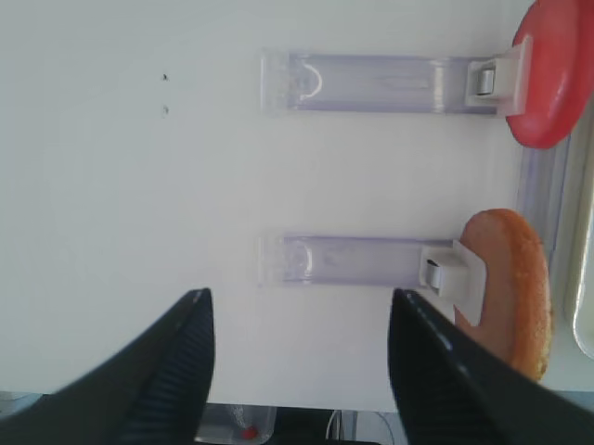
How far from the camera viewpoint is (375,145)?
0.292 metres

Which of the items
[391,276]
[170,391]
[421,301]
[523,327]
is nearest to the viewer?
[170,391]

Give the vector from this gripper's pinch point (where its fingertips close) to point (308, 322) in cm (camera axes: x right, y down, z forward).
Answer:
(0.6, 5.5, 19.2)

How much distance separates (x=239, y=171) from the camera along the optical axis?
0.976ft

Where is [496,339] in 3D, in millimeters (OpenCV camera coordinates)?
(98, 68, 226)

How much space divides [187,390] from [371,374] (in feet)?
0.808

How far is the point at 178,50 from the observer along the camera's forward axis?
286mm

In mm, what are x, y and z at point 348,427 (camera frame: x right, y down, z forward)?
(37, 166, 336)

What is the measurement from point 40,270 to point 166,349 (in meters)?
0.275

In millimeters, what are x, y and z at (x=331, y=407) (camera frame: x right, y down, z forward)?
(24, 145, 323)

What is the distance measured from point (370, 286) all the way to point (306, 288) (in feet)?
0.142

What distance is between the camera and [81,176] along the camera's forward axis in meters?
0.302

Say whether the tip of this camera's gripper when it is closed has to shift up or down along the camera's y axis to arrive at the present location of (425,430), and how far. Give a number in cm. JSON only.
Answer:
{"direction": "down", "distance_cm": 1.8}

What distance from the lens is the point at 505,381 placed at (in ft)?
0.248

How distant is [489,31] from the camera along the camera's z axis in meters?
0.277

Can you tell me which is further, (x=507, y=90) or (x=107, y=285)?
(x=107, y=285)

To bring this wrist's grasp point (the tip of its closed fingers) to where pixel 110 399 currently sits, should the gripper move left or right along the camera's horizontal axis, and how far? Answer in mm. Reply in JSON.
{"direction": "left", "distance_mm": 29}

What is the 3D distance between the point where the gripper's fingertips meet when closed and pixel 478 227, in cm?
16.8

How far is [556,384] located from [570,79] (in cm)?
21.8

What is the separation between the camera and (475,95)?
0.271m

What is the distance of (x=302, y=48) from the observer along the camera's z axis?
28.3 centimetres

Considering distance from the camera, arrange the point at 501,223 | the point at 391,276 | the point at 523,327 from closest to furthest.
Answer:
the point at 523,327 < the point at 501,223 < the point at 391,276

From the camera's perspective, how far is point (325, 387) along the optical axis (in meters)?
0.321

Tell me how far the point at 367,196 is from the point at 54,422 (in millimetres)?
251

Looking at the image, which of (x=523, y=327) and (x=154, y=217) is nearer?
(x=523, y=327)

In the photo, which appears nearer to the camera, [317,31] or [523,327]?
[523,327]

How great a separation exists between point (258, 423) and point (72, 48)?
0.950 feet
